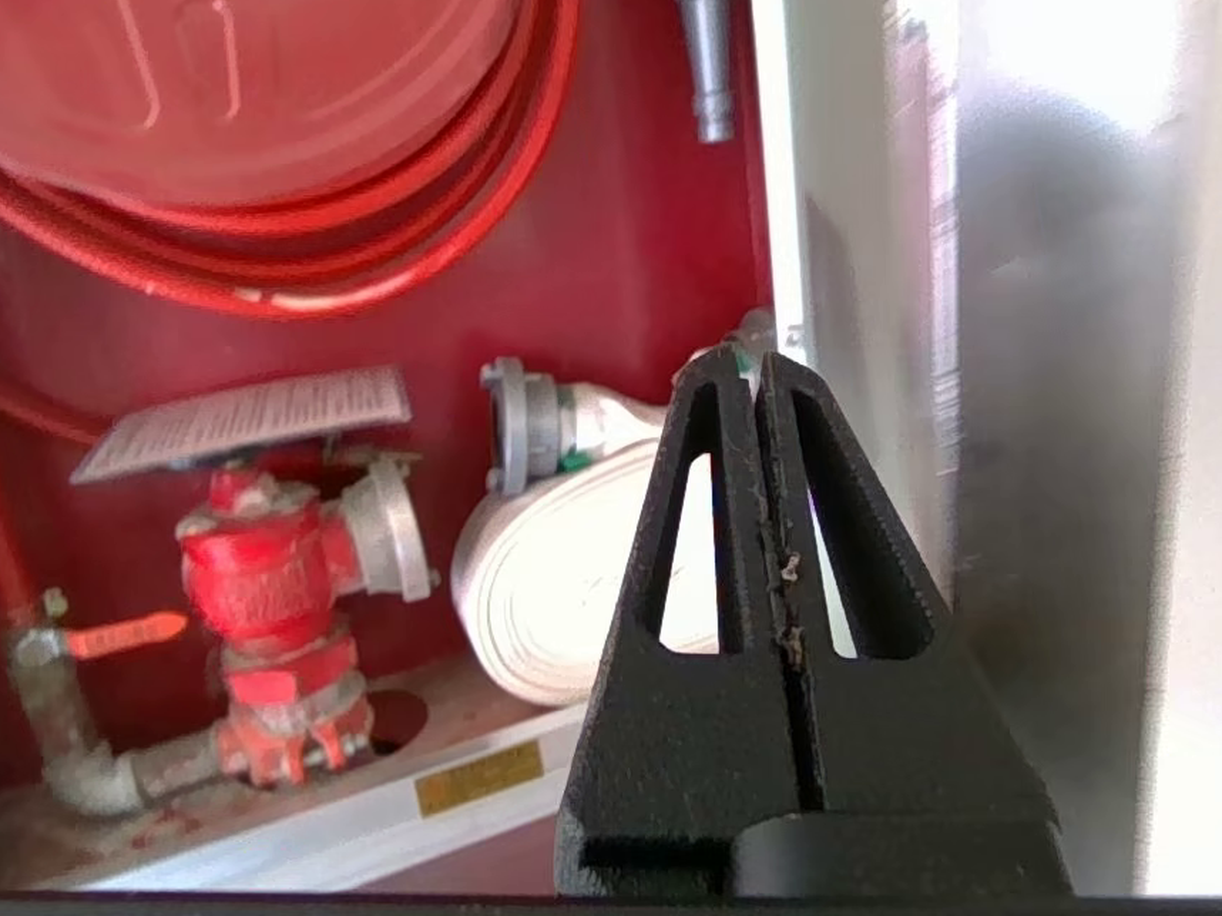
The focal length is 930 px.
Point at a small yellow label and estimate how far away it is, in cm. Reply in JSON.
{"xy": [506, 768], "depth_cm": 68.8}
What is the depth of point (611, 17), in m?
0.71
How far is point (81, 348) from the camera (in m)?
0.66
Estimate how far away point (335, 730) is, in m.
0.68
